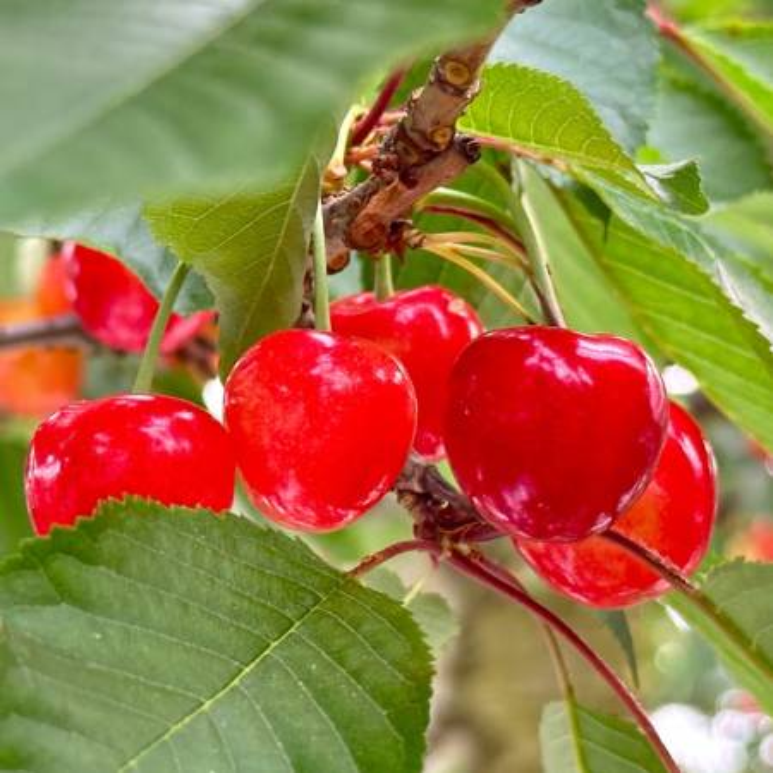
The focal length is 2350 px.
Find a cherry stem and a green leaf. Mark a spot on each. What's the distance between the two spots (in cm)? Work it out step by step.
Cherry stem: at (545, 273), depth ~ 27.0 cm
Green leaf: at (246, 253), depth ~ 26.1 cm
Difference across the image ~ 3.4 cm
Depth difference = 27.0 - 26.1 = 0.9 cm
Straight-line distance = sqrt(difference across the image**2 + depth difference**2) = sqrt(3.4**2 + 0.9**2) = 3.5 cm
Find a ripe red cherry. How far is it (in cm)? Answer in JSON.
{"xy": [553, 430], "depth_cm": 25.2}
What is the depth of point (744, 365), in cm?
29.7
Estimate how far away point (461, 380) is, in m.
0.257
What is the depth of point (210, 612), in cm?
24.5
